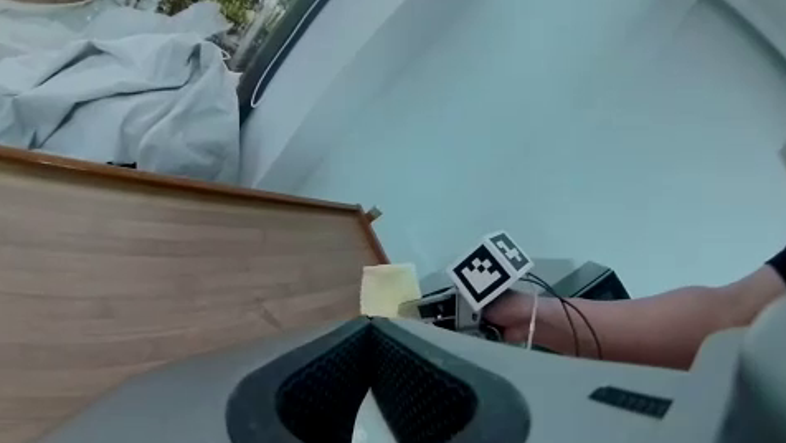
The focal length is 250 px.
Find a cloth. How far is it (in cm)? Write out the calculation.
Location: (388, 288)
Edges: (360, 290), (420, 290)
Apparent size = 420 - 360 = 60 px
True size ≈ 9.5 cm
Depth = focal length · true size / apparent size = 250 · 9.5 / 60 = 39.6 cm
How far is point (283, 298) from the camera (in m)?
0.29
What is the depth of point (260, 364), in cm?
6.6
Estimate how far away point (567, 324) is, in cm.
22.6
